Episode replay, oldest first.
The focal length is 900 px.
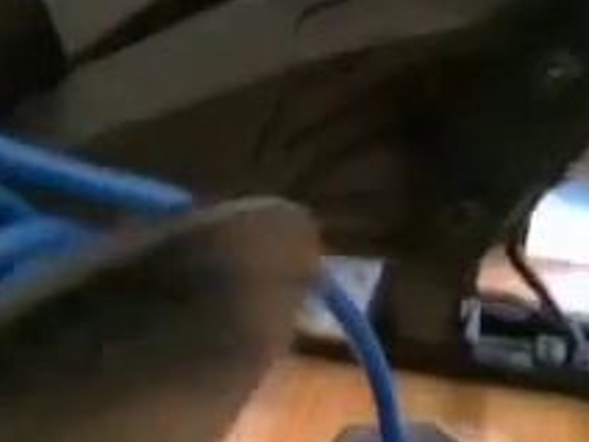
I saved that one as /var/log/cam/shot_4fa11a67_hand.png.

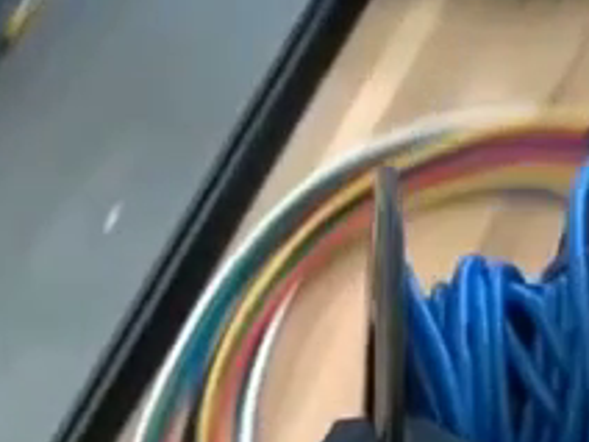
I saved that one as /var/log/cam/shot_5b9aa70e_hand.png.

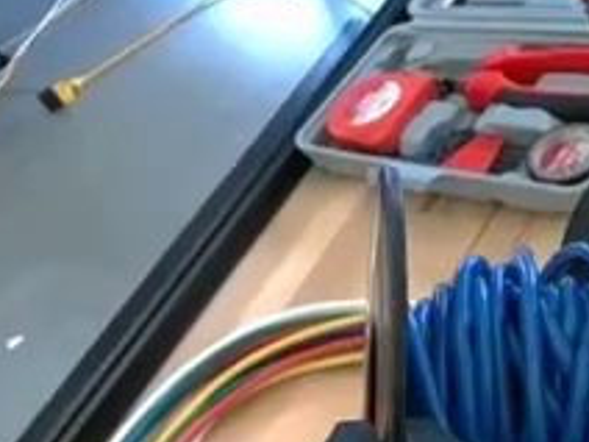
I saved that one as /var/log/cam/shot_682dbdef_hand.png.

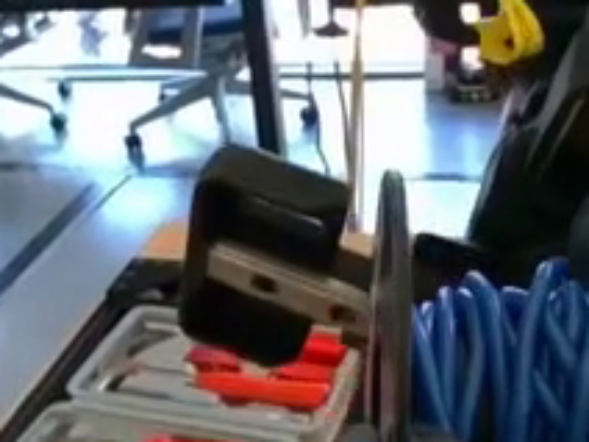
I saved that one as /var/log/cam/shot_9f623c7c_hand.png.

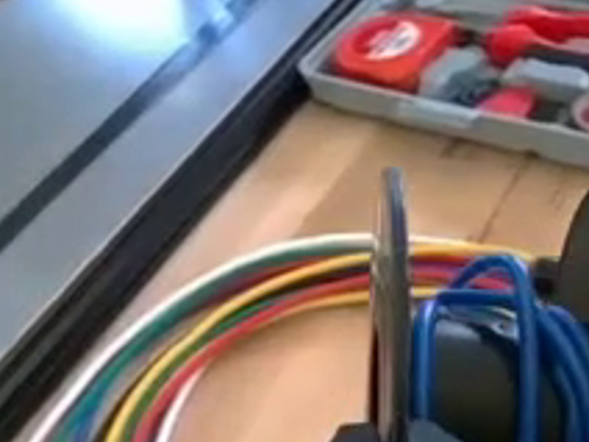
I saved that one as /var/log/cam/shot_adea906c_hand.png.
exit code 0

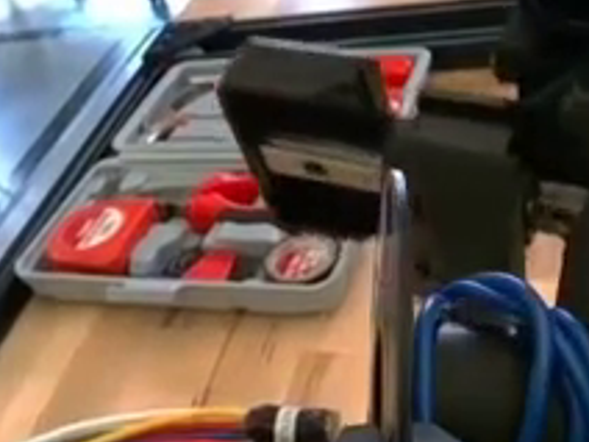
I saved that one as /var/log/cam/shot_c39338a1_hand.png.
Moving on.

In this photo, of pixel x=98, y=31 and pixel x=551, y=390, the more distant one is pixel x=98, y=31.
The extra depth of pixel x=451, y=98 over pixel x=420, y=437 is 10 centimetres.
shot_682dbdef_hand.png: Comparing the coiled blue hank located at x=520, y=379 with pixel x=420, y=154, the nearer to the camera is the coiled blue hank located at x=520, y=379.
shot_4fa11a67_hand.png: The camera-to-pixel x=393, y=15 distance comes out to 11 centimetres.
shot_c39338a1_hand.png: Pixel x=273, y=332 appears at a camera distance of 48 centimetres.
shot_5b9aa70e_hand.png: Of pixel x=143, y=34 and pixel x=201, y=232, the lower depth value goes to pixel x=201, y=232.
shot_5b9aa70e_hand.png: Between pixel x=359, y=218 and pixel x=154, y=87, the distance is 204 centimetres.
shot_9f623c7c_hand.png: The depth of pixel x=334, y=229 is 21 centimetres.
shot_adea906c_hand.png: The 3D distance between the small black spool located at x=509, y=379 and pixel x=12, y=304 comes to 175 centimetres.
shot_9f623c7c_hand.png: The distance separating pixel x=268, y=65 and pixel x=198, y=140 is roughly 112 centimetres.
